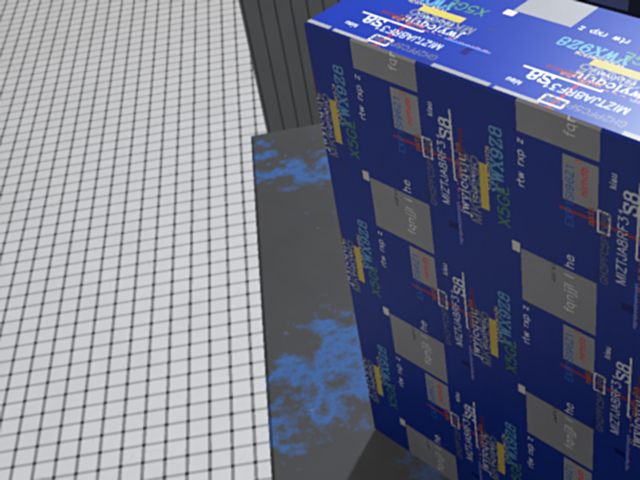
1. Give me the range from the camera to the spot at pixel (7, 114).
2.48 m
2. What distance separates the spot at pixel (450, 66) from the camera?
0.31 m
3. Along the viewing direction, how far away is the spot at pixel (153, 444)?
1.61 m
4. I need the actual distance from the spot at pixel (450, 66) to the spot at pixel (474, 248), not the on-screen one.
0.07 m
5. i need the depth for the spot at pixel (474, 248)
0.35 m
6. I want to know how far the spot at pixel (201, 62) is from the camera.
2.54 m
